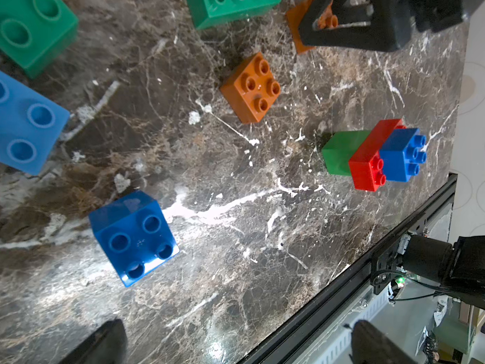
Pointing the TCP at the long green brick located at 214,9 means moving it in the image up.
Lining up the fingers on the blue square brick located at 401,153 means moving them 13.7 centimetres right and 3.5 centimetres up.
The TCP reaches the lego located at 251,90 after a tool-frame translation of 1.1 centimetres right, 8.0 centimetres up and 11.0 centimetres forward.
